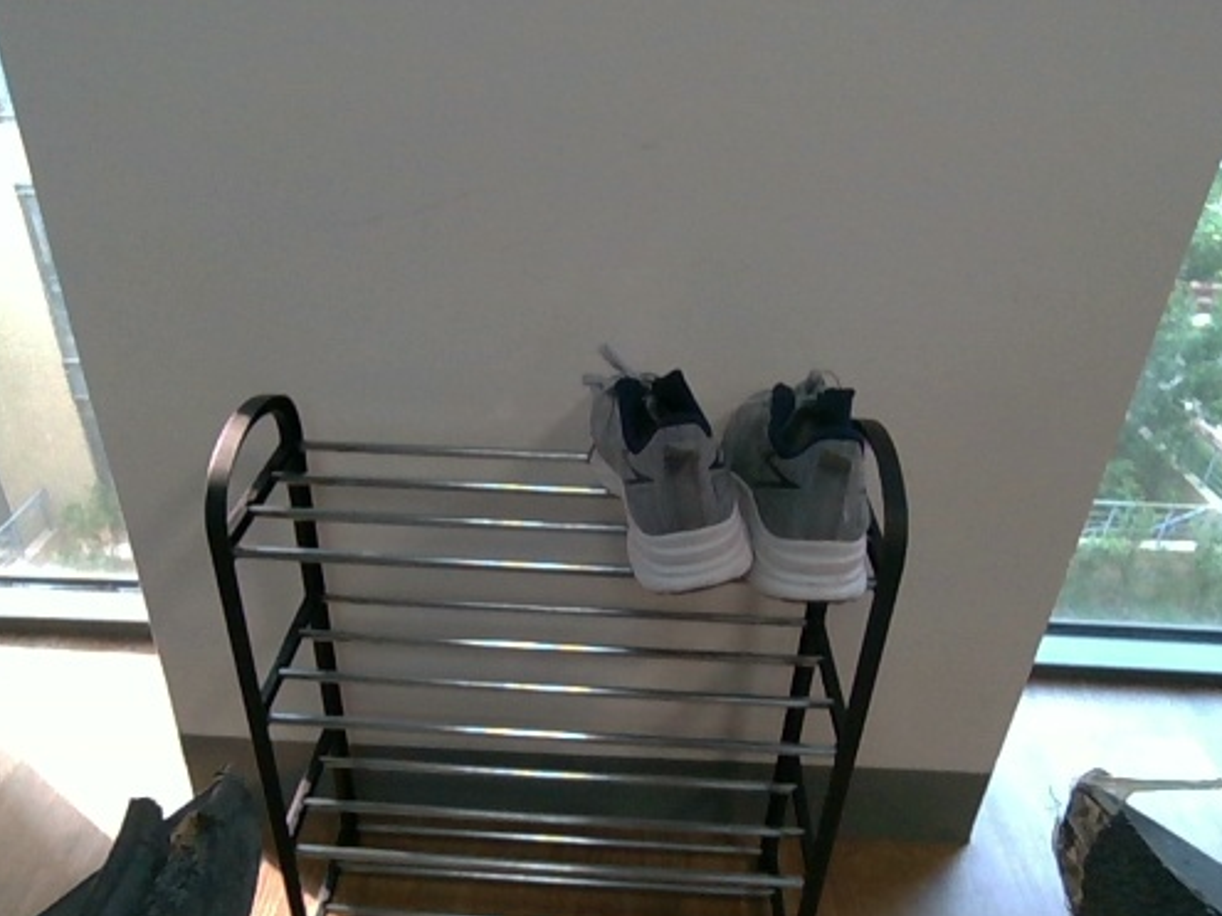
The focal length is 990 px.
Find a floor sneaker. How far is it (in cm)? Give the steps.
Location: (796, 450)
Endpoints: (783, 387), (822, 598)
Apparent size = sqrt((822 - 783)**2 + (598 - 387)**2) = 215 px
Real size ~ 14.6 cm
Depth = focal length * real size / apparent size = 990 * 14.6 / 215 = 67.2 cm
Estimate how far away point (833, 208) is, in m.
0.702
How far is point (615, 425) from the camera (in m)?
0.650
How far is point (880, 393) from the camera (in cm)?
77.9
